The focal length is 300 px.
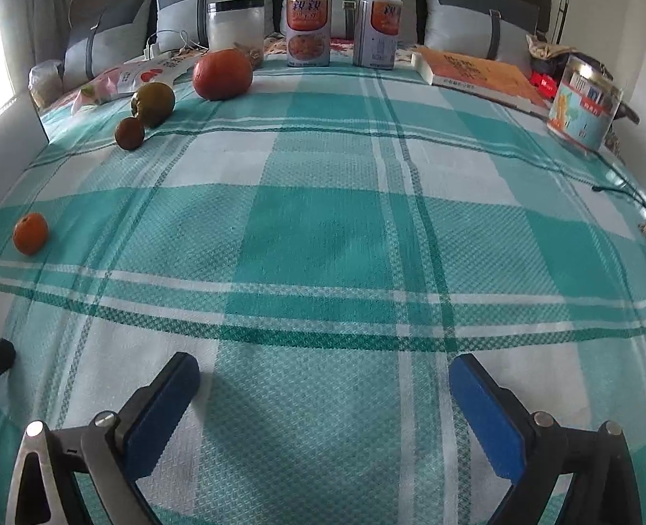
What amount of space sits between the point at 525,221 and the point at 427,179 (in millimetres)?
75

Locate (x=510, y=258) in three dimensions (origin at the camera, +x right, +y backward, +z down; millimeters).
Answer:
(108, -145, -3)

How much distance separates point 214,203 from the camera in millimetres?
166

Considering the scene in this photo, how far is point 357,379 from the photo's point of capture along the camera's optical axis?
10.6 centimetres

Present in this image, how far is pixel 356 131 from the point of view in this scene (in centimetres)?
22.5

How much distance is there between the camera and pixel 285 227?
0.509ft

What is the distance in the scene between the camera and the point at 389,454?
0.289ft

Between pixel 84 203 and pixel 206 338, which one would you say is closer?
pixel 206 338

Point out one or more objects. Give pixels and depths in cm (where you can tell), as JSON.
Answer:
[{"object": "orange", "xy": [30, 233]}, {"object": "printed tin", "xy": [584, 105]}, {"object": "book", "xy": [477, 74], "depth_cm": 33.5}]

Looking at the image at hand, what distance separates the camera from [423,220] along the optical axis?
16.1 centimetres

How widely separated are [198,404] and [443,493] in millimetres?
99

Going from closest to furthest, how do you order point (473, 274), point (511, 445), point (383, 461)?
point (511, 445), point (383, 461), point (473, 274)

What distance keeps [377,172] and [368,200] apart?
31 mm

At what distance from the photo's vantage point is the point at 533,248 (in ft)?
0.495

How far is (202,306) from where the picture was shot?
0.125 meters

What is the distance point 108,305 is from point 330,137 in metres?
0.192

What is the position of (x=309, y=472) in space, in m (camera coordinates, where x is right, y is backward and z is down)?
(-0.005, -0.084, 0.073)

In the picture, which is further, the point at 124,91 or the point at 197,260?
the point at 124,91
